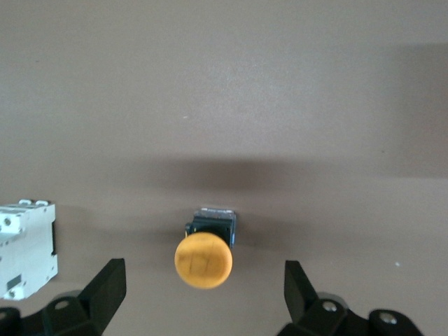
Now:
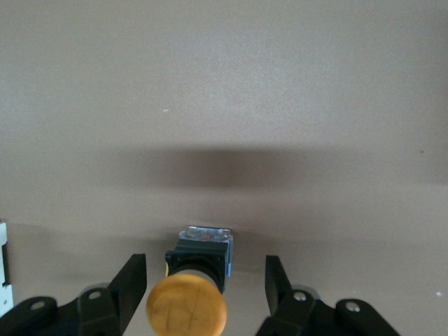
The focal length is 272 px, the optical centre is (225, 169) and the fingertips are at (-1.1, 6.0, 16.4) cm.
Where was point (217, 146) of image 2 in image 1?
[224, 146]
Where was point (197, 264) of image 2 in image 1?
[209, 230]
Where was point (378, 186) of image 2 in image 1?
[350, 178]
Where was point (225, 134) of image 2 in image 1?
[230, 136]
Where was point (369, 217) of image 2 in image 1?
[344, 203]
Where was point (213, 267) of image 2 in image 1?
[222, 233]
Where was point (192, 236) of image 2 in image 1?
[205, 215]
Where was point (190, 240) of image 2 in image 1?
[203, 217]
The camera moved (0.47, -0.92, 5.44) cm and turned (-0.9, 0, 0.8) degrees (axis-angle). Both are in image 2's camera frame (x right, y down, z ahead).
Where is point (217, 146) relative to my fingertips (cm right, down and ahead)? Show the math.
Match in image 1: (224, 146)
Lens distortion: small
Without the rotation = (224, 146) rotated by (0.9, 0, -0.8) degrees = (224, 142)
Parallax in x = 224 - 217 = 7 px, too small to triangulate
Depth by eye ≈ 19.1 cm
Right of the camera = (x - centre x) × depth / focal length = (217 - 225) × 19.1 / 272 = -0.6 cm
Down from the camera = (y - centre y) × depth / focal length = (146 - 169) × 19.1 / 272 = -1.6 cm
Offset = (right, down, depth) - fingertips = (-0.6, -1.6, 19.1) - (-1.1, 6.0, 16.4) = (0.5, -7.6, 2.7) cm
Is that point where the fingertips would close? no
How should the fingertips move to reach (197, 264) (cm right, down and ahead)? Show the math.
Match in image 1: (209, 230)
Lens distortion: small
Without the rotation = (209, 230) rotated by (0.9, 0, -0.8) degrees = (210, 226)
Parallax in y = 226 - 264 = -38 px
Pixels from centre = 226 - 169 = 57 px
Depth = (focal length × move down - pixels from centre × move ahead) / parallax = (272 × (-0.92) - 57 × 5.44) / (-38) = (-250.24 - 310.08) / (-38) = -560.32 / (-38) = 14.7 cm
Right of the camera = (x - centre x) × depth / focal length = (197 - 225) × 14.7 / 272 = -1.5 cm
Down from the camera = (y - centre y) × depth / focal length = (264 - 169) × 14.7 / 272 = 5.1 cm
Offset = (right, down, depth) - fingertips = (-1.5, 5.1, 14.7) - (-1.1, 6.0, 16.4) = (-0.4, -0.9, -1.7) cm
Is that point where the fingertips would close? yes
